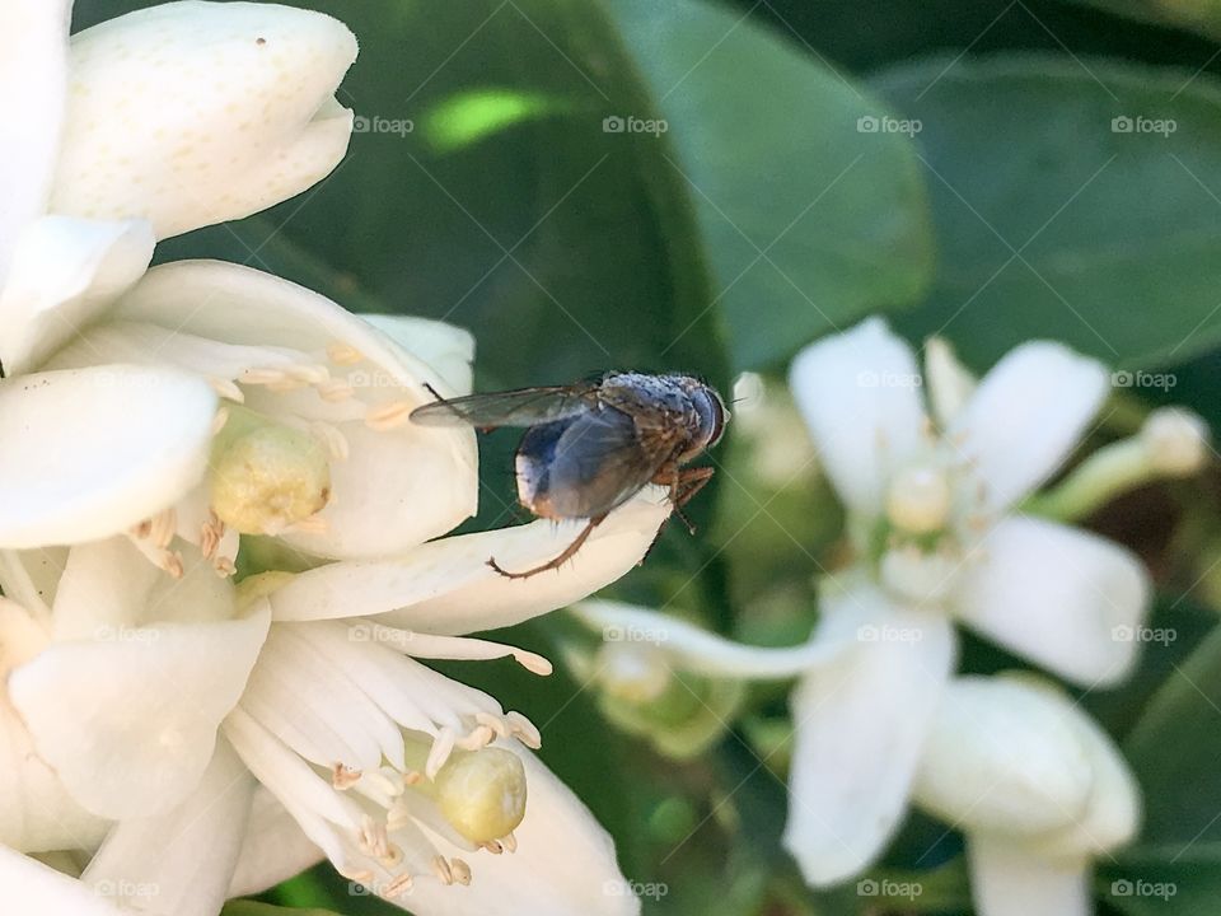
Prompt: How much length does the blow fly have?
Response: 1.3 cm.

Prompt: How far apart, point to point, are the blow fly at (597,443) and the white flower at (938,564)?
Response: 3.1 cm.

